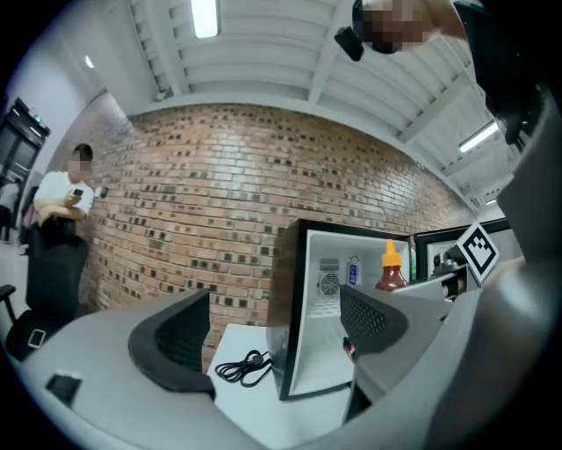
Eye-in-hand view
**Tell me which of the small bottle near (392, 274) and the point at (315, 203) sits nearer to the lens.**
small bottle near (392, 274)

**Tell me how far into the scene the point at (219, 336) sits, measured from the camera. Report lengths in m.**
0.586

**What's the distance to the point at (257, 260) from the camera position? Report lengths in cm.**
72.1

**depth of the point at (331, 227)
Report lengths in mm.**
294

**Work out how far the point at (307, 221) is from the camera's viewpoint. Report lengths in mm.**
287

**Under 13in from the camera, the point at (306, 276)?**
Yes

